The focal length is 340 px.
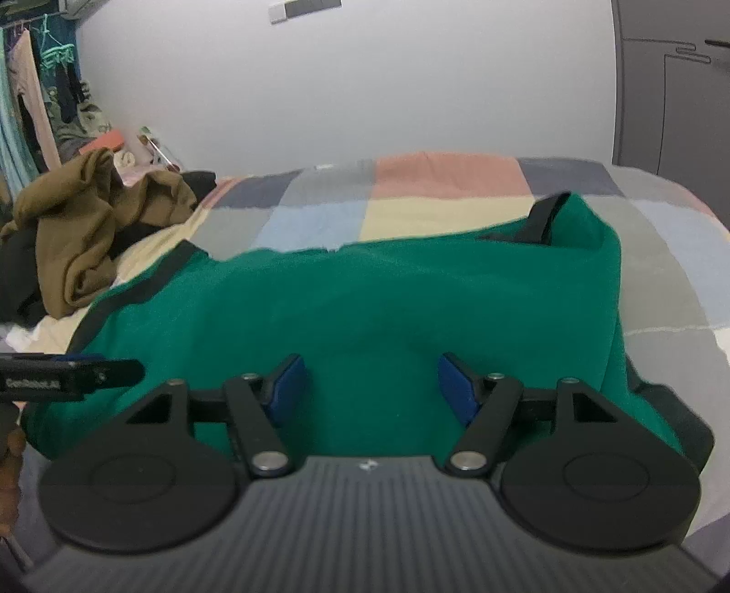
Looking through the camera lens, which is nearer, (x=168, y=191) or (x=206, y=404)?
(x=206, y=404)

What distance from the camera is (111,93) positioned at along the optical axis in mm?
1408

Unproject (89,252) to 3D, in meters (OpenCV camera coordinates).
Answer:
(-0.511, -0.045, 0.458)

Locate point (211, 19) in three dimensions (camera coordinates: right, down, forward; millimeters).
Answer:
(-777, -1285, 1164)

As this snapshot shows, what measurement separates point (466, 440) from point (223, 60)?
5.990 ft

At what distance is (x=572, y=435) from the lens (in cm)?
5.5

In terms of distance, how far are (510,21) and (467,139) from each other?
0.63 metres

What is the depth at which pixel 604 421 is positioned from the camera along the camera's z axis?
6.3 centimetres

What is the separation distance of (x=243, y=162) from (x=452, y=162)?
56.19 inches

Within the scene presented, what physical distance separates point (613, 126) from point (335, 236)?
1.63 m

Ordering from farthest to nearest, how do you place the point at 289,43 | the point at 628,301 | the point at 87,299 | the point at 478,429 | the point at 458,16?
the point at 289,43 → the point at 458,16 → the point at 87,299 → the point at 628,301 → the point at 478,429

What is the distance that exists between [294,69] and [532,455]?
1.66m

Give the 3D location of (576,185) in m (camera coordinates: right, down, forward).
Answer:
(0.332, -0.145, 0.441)

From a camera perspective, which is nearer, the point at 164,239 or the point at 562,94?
the point at 164,239

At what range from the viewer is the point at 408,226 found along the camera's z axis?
1.450 feet

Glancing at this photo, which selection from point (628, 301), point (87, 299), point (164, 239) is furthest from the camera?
point (164, 239)

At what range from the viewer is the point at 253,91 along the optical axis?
1.40m

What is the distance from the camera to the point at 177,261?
0.39 meters

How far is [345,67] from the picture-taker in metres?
1.29

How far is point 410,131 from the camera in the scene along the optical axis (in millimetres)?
1441

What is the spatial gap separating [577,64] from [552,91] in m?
0.21

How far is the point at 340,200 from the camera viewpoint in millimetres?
537

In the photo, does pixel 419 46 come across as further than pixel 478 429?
Yes
